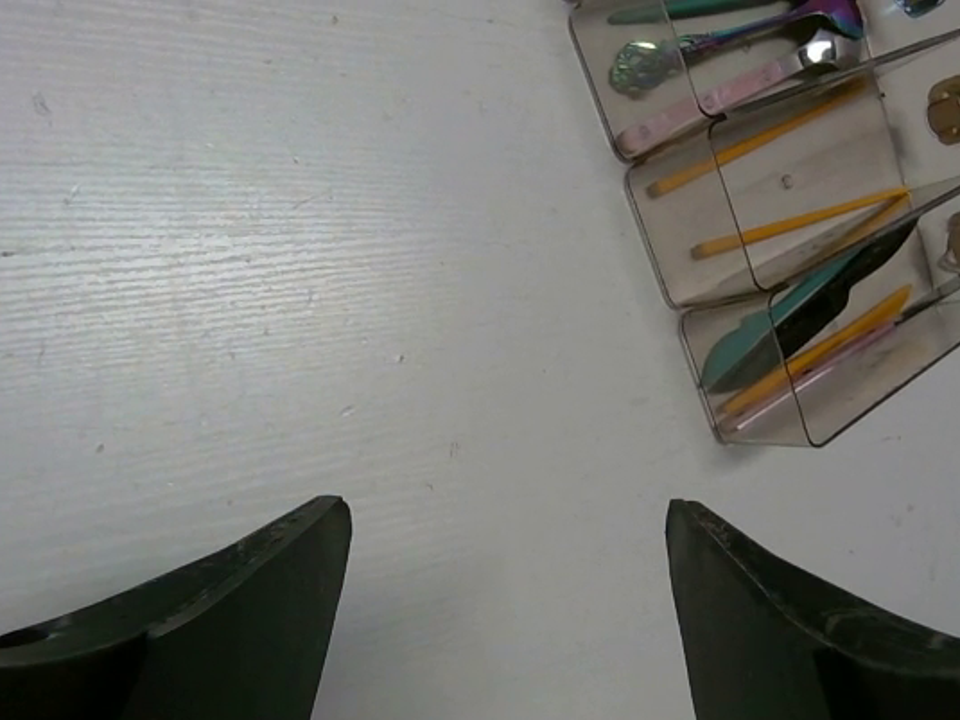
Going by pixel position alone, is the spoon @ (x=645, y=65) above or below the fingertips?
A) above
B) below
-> A
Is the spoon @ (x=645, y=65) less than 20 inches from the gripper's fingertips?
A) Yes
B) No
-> A
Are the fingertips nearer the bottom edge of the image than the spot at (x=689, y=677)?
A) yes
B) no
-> B
